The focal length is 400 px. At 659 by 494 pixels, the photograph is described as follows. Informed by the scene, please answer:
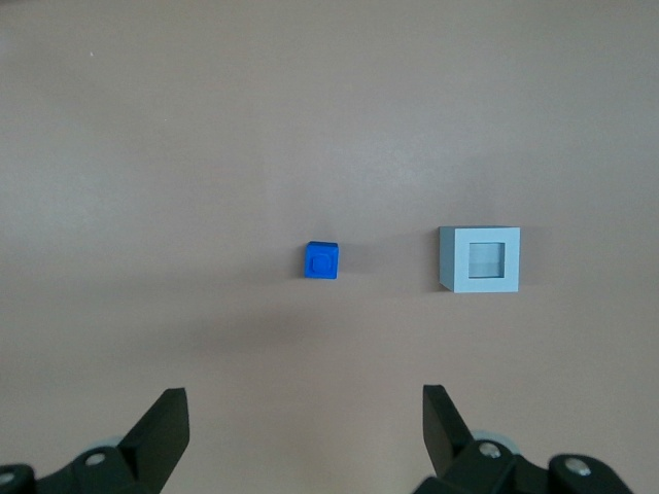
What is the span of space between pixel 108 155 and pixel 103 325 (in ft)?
0.89

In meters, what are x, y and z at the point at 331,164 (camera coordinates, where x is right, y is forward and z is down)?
(-0.005, 0.617, -0.130)

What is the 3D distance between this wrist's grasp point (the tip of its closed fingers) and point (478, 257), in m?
0.46

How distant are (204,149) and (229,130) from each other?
49 mm

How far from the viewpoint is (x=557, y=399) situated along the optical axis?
65.2 cm

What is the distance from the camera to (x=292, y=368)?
0.64m

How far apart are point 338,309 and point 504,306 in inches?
10.52

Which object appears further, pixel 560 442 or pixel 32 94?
pixel 560 442

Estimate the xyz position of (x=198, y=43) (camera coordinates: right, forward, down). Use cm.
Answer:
(-20.7, 60.0, -31.1)

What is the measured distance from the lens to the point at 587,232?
628mm

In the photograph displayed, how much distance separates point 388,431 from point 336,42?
2.056ft

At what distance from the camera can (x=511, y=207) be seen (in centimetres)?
62.4

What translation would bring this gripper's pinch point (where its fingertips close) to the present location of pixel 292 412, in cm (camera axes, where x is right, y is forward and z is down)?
(-5.8, 49.6, 21.8)

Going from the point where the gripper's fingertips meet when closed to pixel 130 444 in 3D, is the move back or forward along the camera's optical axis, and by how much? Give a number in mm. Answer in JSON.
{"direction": "back", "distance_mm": 44}

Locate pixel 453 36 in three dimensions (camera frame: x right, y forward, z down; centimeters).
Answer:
(18.2, 60.2, -32.3)

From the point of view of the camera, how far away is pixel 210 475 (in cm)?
66.0

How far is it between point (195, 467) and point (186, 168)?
495 millimetres

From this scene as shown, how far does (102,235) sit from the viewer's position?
0.62m

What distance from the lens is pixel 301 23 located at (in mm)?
598

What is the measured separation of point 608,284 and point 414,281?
315 millimetres

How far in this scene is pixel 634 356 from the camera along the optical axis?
0.65m

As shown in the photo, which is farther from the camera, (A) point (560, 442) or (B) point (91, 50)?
(A) point (560, 442)

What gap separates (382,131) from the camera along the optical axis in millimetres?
613

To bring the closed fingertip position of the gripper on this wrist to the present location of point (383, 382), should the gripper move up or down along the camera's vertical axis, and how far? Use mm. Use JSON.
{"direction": "down", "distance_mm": 167}
